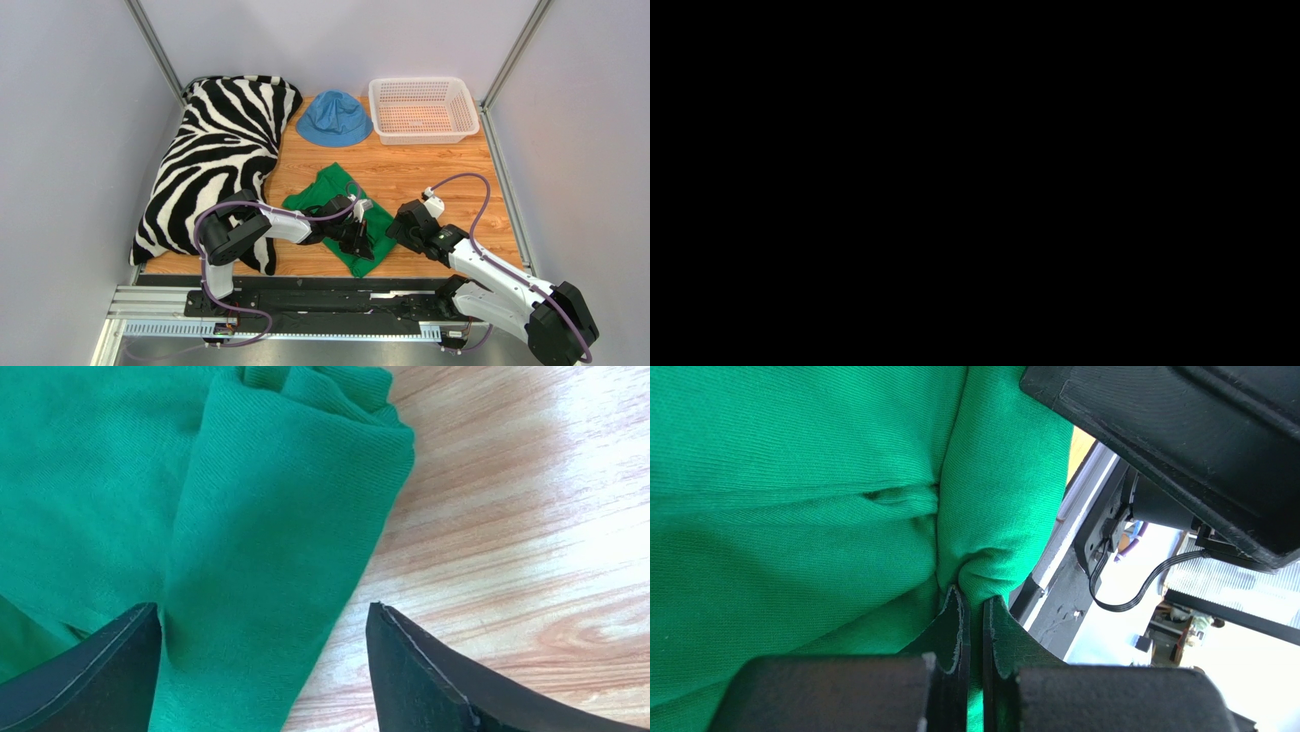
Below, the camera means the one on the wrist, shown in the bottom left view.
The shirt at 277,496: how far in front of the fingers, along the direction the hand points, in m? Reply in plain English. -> The shirt at 277,496 lies ahead of the gripper tips, along the gripper axis, by 0.018m.
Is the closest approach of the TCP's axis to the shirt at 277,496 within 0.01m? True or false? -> False.
